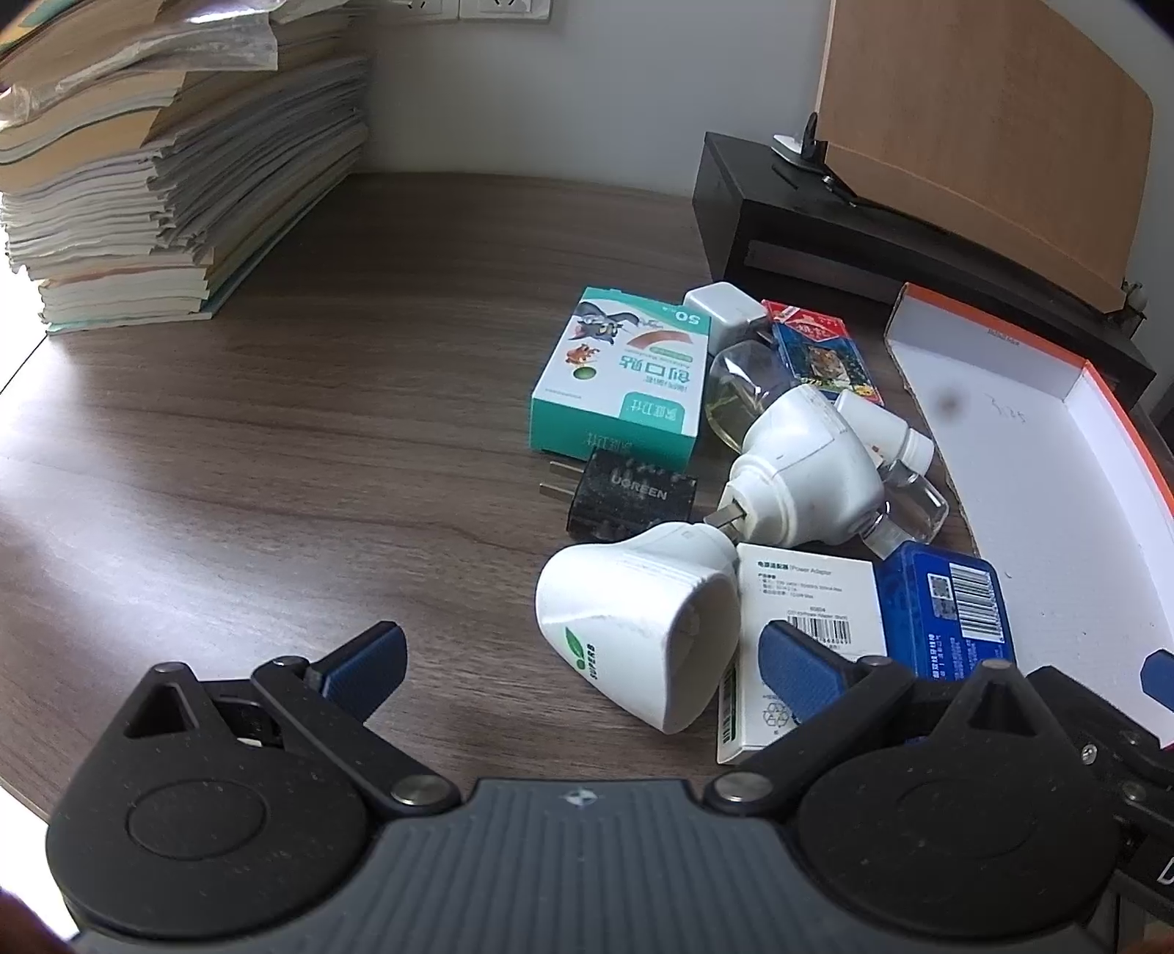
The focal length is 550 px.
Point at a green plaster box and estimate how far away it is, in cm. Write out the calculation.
Position in the image: (624, 368)
Opposite edges: (543, 368), (702, 387)
Apparent size = √((702 − 543)² + (387 − 368)²) = 160 px
Physical size ≈ 7.1 cm
Distance = focal length × physical size / apparent size = 550 × 7.1 / 160 = 24.4 cm
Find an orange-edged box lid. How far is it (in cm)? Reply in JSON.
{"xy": [1028, 470], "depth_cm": 28.1}
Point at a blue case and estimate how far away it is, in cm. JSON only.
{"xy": [947, 617], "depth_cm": 17.3}
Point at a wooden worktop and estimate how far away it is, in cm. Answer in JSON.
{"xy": [294, 441], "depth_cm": 23.4}
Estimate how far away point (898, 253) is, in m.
0.303
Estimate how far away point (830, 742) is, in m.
0.069
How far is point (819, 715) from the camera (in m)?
0.077
